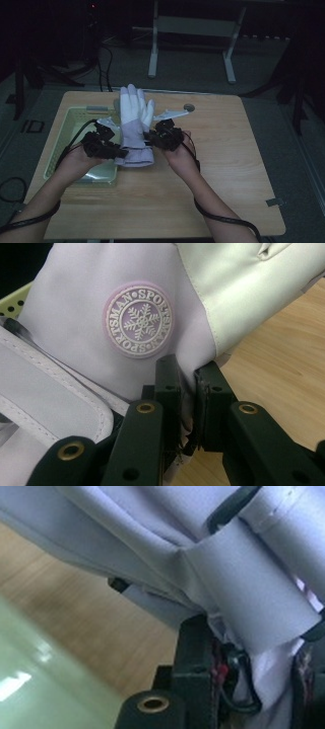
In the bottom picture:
Range to the glove located at (294, 547) in millimeters? Tell me briefly.
Close to 69 mm.

nearer the camera? the point at (115, 677) or the point at (320, 524)
Answer in a sentence.
The point at (320, 524) is closest.

Find the depth of the point at (263, 695). (Unit: millimeters) Tell me briefly.
80 mm.

